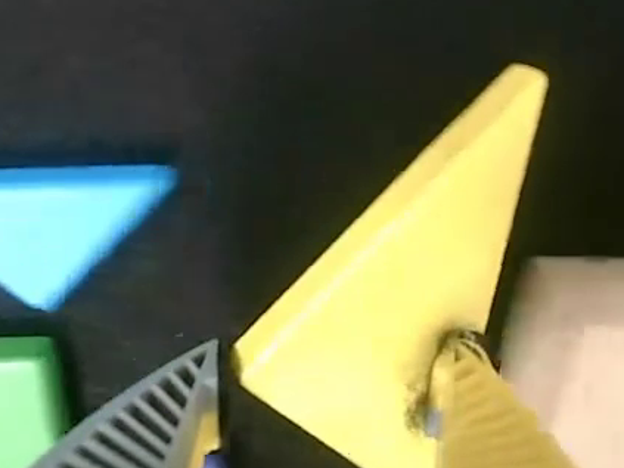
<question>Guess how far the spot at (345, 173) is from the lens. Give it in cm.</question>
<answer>11.2 centimeters</answer>
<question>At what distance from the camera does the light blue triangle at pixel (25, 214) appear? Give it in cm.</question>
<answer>10.9 centimeters</answer>
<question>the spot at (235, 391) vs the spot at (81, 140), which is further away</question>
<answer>the spot at (235, 391)</answer>
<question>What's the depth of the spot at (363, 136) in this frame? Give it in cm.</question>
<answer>10.9 centimeters</answer>
